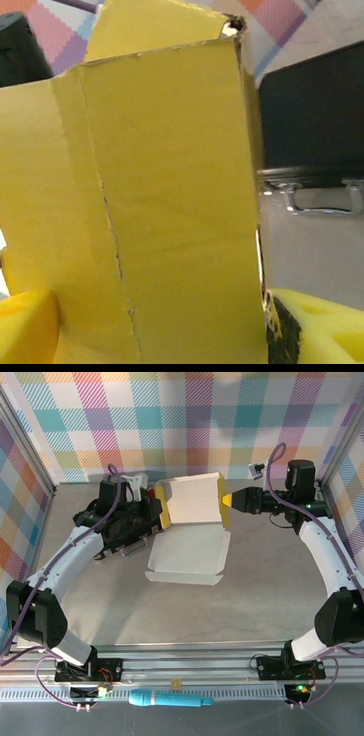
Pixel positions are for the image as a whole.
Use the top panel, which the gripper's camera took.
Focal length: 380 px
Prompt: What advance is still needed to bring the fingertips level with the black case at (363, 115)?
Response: 0.357 metres

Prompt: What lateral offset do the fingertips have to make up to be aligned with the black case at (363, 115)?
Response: right: 0.241 metres

